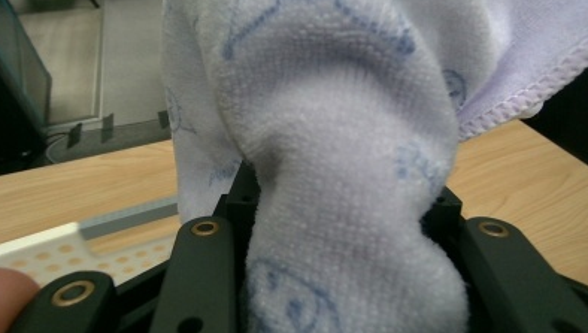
Query: Find the towel and give the pixel. Return JSON.
Result: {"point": [338, 165]}
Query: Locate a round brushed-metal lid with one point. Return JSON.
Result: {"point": null}
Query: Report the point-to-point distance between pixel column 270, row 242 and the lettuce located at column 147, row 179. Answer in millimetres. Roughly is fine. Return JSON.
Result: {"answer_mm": null}
Query: what is distance of pixel column 423, row 126 to the camera
Answer in millimetres. Roughly is fine. Return JSON.
Result: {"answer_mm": 62}
Query: Is pixel column 245, row 221 nearer than 120 mm to the camera or not? Return JSON.
Result: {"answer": true}
